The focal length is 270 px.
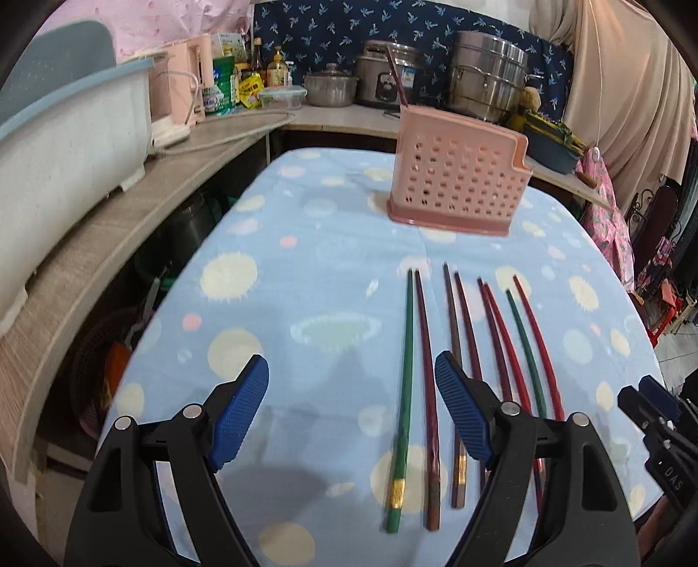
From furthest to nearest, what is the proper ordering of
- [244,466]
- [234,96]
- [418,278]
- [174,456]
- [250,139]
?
[234,96] > [250,139] > [418,278] > [244,466] > [174,456]

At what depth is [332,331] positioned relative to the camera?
0.722 ft

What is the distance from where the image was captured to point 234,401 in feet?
0.258

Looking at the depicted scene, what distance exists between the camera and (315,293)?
0.246 metres

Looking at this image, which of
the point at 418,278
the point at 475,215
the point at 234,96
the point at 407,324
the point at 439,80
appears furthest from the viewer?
the point at 439,80

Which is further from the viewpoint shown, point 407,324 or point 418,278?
point 418,278

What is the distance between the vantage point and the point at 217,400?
0.253 ft

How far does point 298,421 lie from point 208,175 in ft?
1.073

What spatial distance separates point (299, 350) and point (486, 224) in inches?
11.52

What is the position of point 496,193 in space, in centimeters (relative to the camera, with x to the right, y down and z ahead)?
(19.1, -11.6, 29.8)

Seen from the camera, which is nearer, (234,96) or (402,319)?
(402,319)

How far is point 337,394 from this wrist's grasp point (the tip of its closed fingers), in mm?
70

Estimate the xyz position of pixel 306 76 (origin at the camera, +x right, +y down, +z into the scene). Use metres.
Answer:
(-0.140, -0.669, 0.674)

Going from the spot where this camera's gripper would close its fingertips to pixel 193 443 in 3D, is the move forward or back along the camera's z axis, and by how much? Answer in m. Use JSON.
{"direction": "back", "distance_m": 0.076}

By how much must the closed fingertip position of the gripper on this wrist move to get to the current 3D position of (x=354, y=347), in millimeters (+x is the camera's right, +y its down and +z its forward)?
(4, 17, 80)

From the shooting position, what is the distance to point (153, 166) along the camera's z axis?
315mm

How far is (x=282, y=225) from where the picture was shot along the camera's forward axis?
318mm

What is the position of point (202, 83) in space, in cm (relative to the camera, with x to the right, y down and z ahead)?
(-34.6, -46.9, 42.8)

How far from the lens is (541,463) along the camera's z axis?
13.4 centimetres

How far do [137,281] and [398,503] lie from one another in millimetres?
644

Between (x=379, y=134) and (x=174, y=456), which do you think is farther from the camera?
(x=379, y=134)

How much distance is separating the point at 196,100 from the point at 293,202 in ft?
1.539

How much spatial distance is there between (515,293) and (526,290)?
20 mm

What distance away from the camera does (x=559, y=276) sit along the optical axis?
0.291 metres

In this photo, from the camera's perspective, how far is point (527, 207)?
1.413 feet

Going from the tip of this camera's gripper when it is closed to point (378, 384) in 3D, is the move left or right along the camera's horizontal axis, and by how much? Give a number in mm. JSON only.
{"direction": "right", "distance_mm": 21}

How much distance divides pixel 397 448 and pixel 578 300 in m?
0.306
